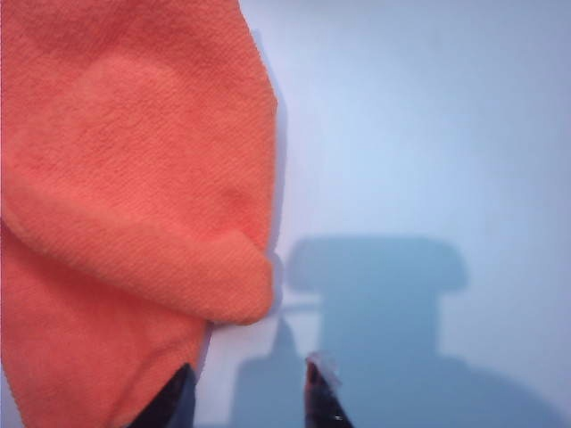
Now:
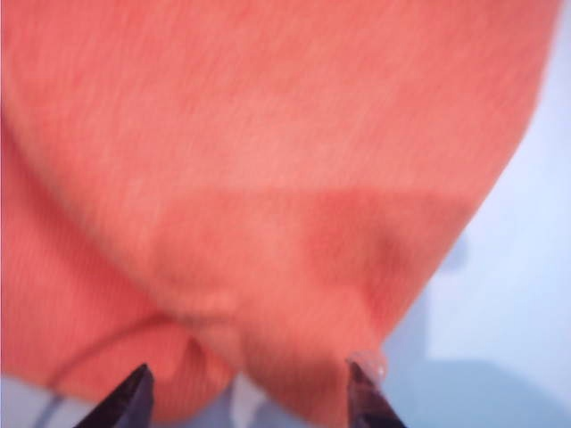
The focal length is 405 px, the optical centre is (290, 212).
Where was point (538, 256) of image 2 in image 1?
[332, 173]
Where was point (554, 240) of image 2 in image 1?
[340, 159]
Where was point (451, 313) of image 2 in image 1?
[282, 230]
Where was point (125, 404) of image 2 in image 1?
on the gripper
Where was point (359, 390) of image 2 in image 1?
on the gripper
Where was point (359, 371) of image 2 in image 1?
on the gripper
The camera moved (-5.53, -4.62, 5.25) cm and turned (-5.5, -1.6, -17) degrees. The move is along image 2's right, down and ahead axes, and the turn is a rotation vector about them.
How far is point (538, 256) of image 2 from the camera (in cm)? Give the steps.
Match in image 1: (332, 173)
Lens distortion: small
Corrected for the turn = (332, 173) rotated by (5.5, 1.6, 17) degrees = (359, 150)
Shift in x = 359 - 538 = -179 px
Pixels from centre = 359 - 290 = 69 px
Depth = (focal length · move right - pixels from centre · move ahead) / shift = (405 · (-5.53) - 69 · 5.25) / (-179) = (-2239.65 - 362.25) / (-179) = -2601.9 / (-179) = 14.5 cm
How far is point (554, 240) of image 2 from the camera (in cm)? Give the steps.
Match in image 1: (340, 159)
Lens distortion: small
Corrected for the turn = (340, 159) rotated by (5.5, 1.6, 17) degrees = (372, 138)
Shift in x = 372 - 554 = -182 px
Pixels from centre = 372 - 290 = 82 px
Depth = (focal length · move right - pixels from centre · move ahead) / shift = (405 · (-5.53) - 82 · 5.25) / (-182) = (-2239.65 - 430.5) / (-182) = -2670.15 / (-182) = 14.7 cm
